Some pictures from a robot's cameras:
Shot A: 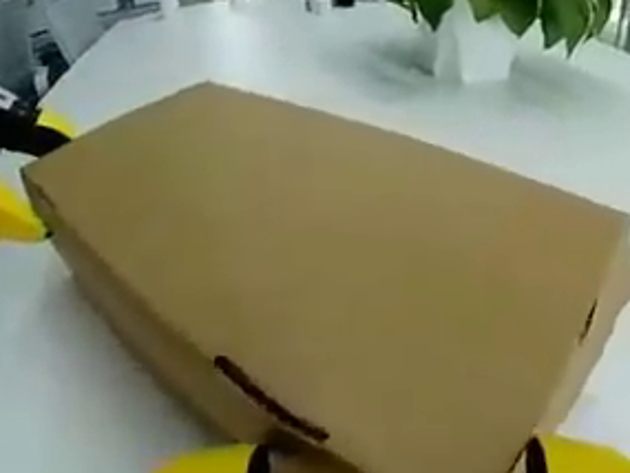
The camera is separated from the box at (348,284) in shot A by 0.14 m.
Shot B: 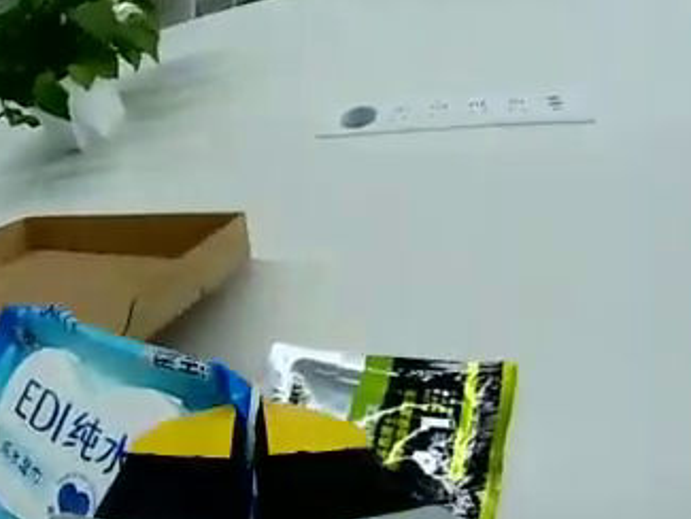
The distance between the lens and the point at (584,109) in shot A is 0.51 m.
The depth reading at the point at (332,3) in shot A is 1.14 m.
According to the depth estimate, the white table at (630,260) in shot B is 0.27 m from the camera.
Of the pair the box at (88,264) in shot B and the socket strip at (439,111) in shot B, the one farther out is the socket strip.
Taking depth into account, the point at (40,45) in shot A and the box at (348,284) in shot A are 2.34 m apart.
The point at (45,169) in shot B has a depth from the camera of 0.62 m.
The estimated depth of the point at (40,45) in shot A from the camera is 1.82 m.
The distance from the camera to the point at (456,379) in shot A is 0.11 m.
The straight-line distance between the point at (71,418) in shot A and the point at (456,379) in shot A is 0.20 m.
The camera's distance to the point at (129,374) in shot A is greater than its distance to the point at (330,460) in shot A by 0.13 m.
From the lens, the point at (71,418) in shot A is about 0.21 m away.
